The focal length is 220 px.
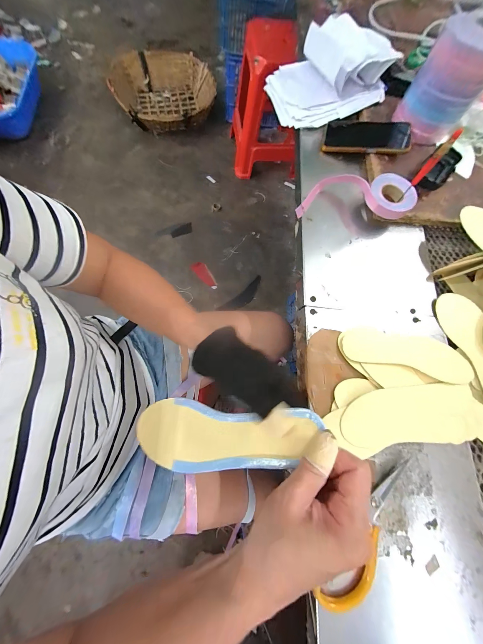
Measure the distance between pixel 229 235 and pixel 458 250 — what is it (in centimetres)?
100.2

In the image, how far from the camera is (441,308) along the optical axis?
0.367 metres

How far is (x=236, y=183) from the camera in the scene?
4.423 feet

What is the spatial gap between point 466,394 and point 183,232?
4.052 feet

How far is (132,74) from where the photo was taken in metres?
1.429

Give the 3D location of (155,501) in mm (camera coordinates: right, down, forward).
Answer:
(-141, 293, 357)

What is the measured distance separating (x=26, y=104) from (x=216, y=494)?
2190 mm

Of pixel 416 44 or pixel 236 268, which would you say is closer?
pixel 416 44

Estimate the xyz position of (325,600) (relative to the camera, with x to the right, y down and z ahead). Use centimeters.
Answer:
(9.4, 31.3, 24.6)

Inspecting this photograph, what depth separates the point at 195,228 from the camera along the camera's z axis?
1221mm

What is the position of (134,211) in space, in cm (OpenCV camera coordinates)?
(-67.8, -69.9, 138.8)

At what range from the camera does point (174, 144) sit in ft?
4.901

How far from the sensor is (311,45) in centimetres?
46.3

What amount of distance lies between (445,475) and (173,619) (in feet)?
1.158

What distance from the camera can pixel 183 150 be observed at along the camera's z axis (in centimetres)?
149.8

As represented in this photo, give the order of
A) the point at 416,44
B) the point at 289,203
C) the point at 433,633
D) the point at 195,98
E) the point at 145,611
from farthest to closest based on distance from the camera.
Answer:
the point at 195,98
the point at 289,203
the point at 416,44
the point at 433,633
the point at 145,611

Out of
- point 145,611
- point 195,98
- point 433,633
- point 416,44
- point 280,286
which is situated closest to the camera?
point 145,611

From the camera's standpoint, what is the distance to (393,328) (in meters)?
0.350

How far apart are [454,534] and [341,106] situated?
2.479 feet

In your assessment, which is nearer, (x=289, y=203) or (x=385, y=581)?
(x=385, y=581)

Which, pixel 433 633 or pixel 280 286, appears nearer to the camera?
pixel 433 633

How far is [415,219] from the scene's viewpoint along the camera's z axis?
40.8cm

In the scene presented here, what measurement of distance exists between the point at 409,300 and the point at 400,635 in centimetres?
42.9
